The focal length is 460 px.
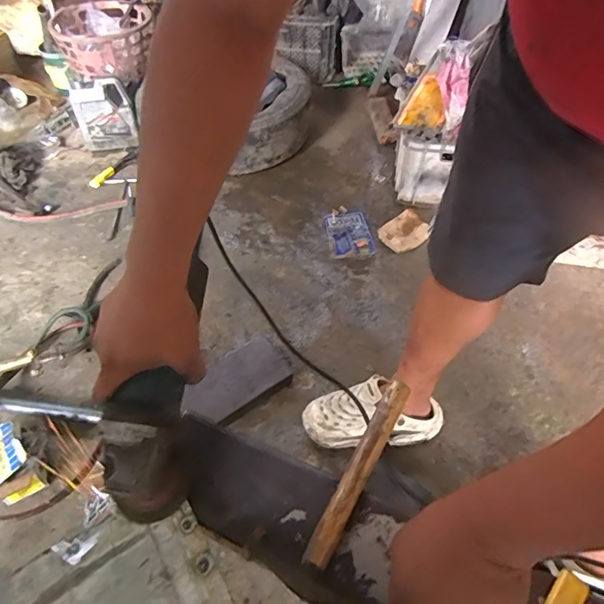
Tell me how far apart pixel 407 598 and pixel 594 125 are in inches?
15.53

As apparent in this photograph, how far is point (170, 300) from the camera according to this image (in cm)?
42.1

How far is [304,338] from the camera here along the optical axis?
3.965 ft

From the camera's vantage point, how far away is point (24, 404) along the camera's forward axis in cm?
105.3

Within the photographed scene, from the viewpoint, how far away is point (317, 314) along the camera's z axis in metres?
1.26

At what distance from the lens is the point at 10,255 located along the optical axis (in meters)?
1.33

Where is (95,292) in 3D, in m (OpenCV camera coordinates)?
(-0.568, -0.032, 1.246)

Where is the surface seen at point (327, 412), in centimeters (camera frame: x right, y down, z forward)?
(5.1, 22.1, 99.3)

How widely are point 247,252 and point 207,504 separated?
3.122 feet

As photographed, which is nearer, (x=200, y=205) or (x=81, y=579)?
(x=200, y=205)

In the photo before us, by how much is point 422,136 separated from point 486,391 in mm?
721

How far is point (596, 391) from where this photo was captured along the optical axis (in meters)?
1.12

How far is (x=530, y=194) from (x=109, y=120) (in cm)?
149.4

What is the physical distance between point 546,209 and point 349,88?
1671mm

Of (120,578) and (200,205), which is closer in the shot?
(200,205)

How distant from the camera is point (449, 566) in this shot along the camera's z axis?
38.6 cm

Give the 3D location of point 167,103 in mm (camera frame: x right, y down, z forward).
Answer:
(-111, -164, 358)

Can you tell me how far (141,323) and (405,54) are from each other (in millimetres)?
1955

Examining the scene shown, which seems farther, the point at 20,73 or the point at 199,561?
the point at 20,73

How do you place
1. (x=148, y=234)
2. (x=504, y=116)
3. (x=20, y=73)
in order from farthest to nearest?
(x=20, y=73) → (x=504, y=116) → (x=148, y=234)

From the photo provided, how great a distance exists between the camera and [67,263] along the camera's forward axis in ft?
4.36

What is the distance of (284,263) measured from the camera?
1.35 meters

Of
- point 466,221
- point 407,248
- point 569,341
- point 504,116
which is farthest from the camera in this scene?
point 407,248
